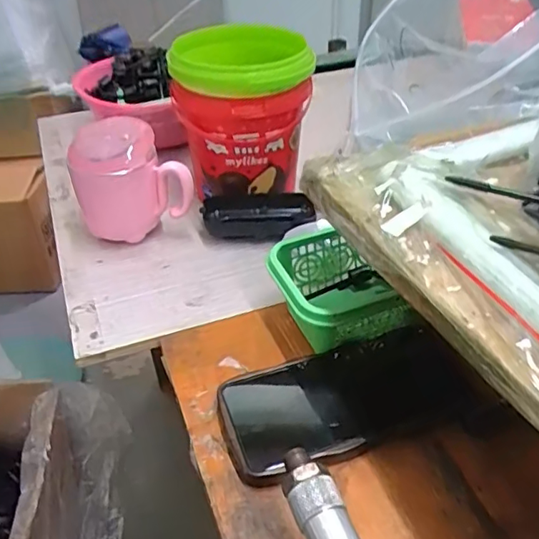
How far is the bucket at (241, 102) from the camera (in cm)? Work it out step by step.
Edge pixels: (240, 24), (240, 193)
Real span ~ 16.9 cm
Span in pixels = 193 - 24 = 169 px
Focal length ~ 560 px
Distance = focal length * real span / span in pixels = 560 * 16.9 / 169 = 56.0 cm
